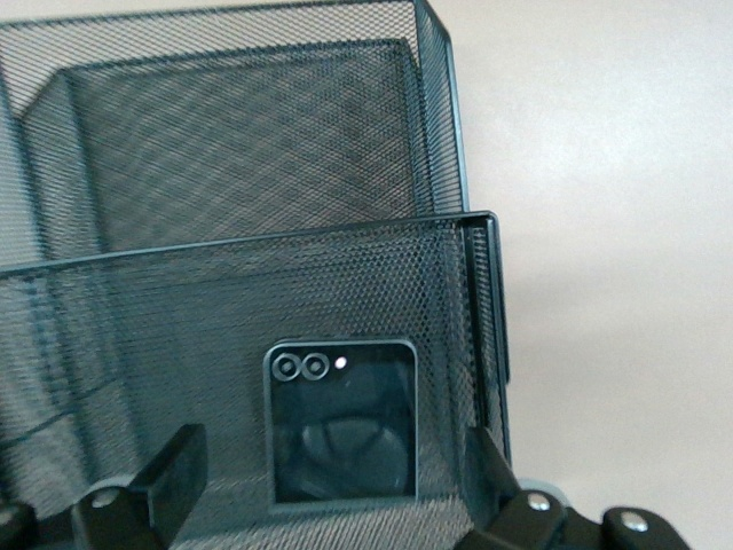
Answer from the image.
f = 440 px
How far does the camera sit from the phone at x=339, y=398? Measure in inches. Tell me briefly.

The phone at x=339, y=398 appears at a camera distance of 8in.

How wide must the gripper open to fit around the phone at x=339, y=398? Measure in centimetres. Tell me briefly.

The phone at x=339, y=398 measures 7cm across.

